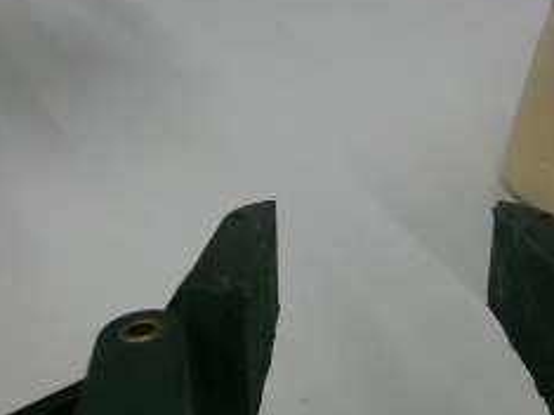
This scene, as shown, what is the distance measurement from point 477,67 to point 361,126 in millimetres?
87

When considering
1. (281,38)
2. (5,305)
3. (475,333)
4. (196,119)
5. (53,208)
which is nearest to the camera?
(475,333)

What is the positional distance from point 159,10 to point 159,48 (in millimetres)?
44

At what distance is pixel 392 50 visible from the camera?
0.314 meters

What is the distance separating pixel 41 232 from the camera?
258mm

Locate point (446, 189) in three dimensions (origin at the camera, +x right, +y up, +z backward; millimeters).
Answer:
(83, 9, -243)

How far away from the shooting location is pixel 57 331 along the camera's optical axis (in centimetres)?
22.4

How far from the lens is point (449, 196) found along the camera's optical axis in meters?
0.240

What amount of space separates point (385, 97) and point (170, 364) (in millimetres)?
250

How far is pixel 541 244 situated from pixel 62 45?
13.70 inches

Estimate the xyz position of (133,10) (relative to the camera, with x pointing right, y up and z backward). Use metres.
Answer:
(-0.099, 0.138, -0.373)

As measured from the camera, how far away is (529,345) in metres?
0.079

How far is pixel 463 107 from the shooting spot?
27.6cm

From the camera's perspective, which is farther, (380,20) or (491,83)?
(380,20)

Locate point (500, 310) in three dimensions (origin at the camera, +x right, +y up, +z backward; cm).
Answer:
(4.2, -1.9, -9.1)

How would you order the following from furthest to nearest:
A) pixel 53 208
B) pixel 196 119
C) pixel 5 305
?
pixel 196 119, pixel 53 208, pixel 5 305

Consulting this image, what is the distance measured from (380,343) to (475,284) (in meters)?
0.049

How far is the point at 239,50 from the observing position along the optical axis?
1.085ft

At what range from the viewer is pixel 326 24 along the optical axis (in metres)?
0.338

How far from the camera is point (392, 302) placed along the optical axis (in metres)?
0.210

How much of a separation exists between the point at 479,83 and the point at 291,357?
19.2 cm

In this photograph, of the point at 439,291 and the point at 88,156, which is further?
the point at 88,156

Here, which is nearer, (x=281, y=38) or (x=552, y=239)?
(x=552, y=239)
